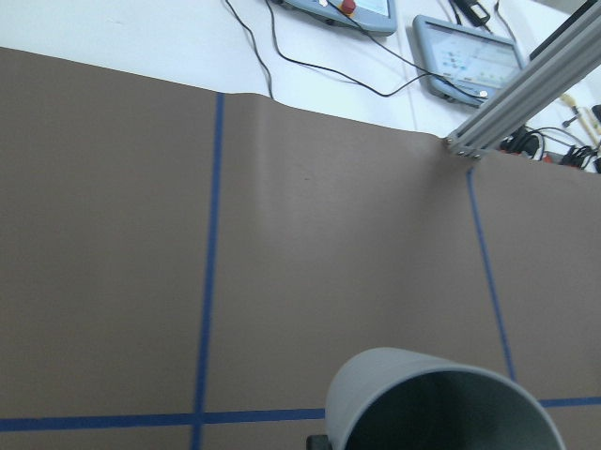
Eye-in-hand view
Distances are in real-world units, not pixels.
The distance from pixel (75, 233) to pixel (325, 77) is 552 millimeters.
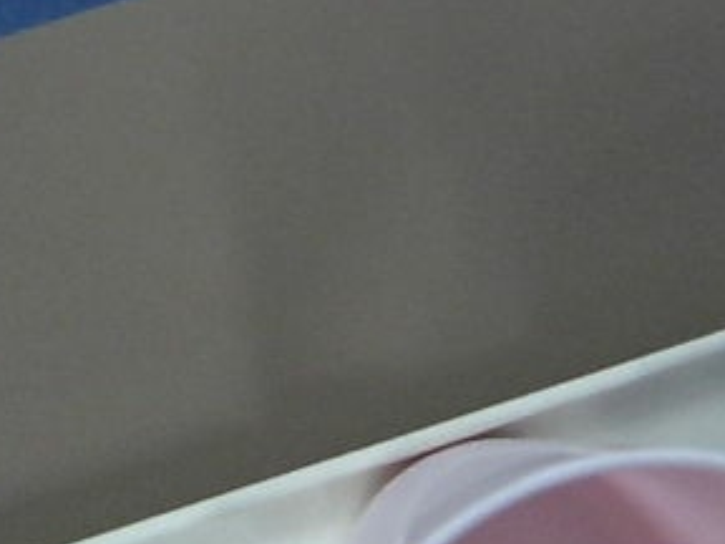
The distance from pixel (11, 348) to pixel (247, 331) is 42 millimeters.
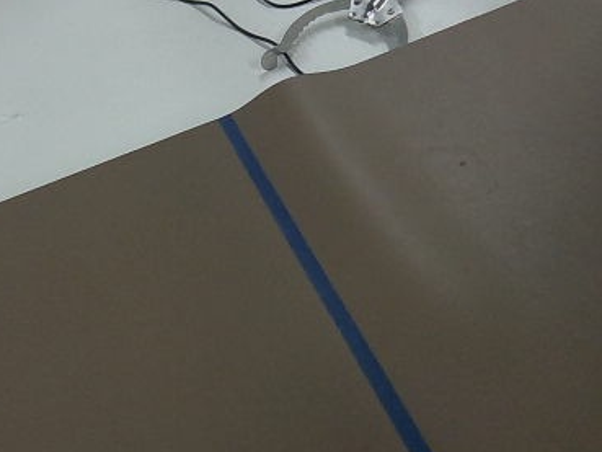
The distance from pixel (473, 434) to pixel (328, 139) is 212 millimeters.
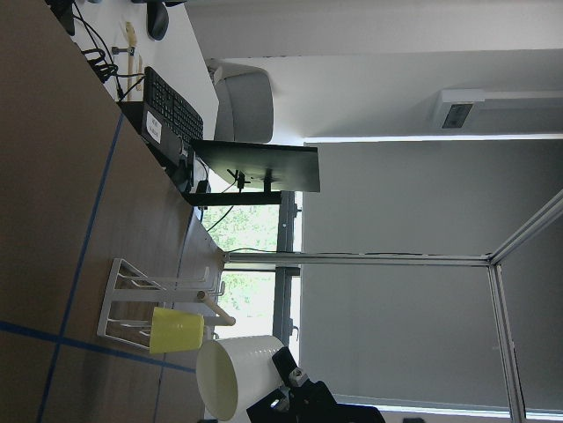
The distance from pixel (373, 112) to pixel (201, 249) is 1912 millimeters.
